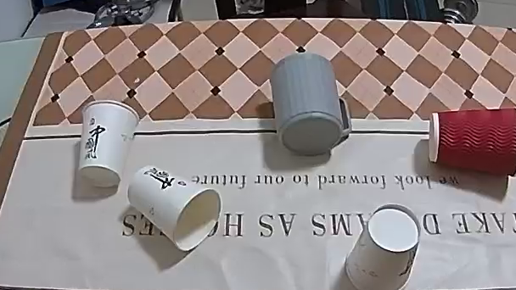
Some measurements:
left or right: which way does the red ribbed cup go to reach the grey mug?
Left.
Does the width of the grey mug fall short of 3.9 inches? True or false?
True.
